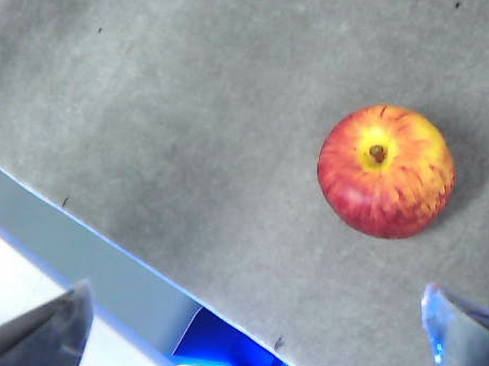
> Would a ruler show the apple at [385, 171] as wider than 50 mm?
Yes.
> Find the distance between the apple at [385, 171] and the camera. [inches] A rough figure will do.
10 in.
